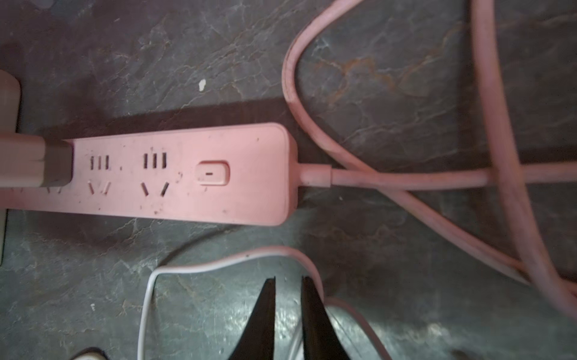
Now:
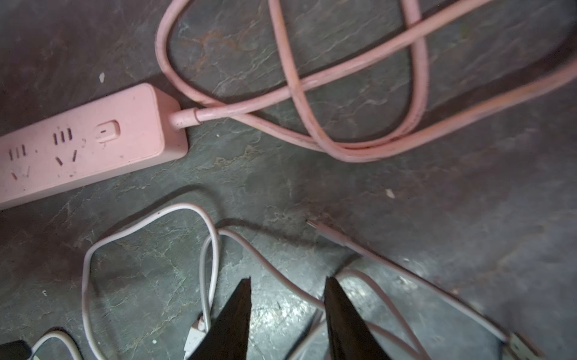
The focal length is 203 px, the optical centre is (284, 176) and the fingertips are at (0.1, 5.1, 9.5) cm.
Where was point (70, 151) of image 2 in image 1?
[160, 181]
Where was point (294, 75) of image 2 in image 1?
[516, 166]
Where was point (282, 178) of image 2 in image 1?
[428, 287]
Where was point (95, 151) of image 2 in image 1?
[191, 193]
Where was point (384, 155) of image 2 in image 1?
out of view
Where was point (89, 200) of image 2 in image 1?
[159, 224]
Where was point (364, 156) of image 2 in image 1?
out of view
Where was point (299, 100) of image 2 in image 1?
[523, 209]
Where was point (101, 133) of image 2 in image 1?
[206, 175]
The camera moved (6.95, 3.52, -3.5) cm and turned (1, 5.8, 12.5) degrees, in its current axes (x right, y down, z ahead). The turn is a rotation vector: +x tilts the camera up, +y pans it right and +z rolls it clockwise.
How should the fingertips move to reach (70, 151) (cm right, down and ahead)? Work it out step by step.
Match in image 1: (160, 181)
Lens distortion: small
With the camera's turn undone = (160, 181) rotated by (-1, -5.8, -12.5) degrees = (135, 216)
Disparity in x = 135 - 70 = 65 px
Pixels from centre = 135 - 284 = -149 px
Depth = (focal length × move right - pixels from centre × move ahead) / disparity = (203 × 6.95 - (-149) × (-3.5)) / 65 = (1410.85 - 521.5) / 65 = 889.35 / 65 = 13.7 cm
Right of the camera ≈ -14.6 cm
Down from the camera ≈ -1.6 cm
Offset = (right, down, depth) - fingertips = (-14.6, -1.6, 13.7) - (0.1, 5.1, 9.5) = (-14.7, -6.7, 4.2) cm
Between the fingers? no
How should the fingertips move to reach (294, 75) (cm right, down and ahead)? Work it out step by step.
Match in image 1: (516, 166)
Lens distortion: small
With the camera's turn undone = (516, 166) rotated by (-1, -5.8, -12.5) degrees = (467, 127)
Disparity in x = 467 - 294 = 173 px
Pixels from centre = 467 - 284 = 183 px
Depth = (focal length × move right - pixels from centre × move ahead) / disparity = (203 × 6.95 - 183 × (-3.5)) / 173 = (1410.85 - (-640.5)) / 173 = 2051.35 / 173 = 11.9 cm
Right of the camera ≈ 0.6 cm
Down from the camera ≈ -5.5 cm
Offset = (right, down, depth) - fingertips = (0.6, -5.5, 11.9) - (0.1, 5.1, 9.5) = (0.5, -10.6, 2.4) cm
Between the fingers? no
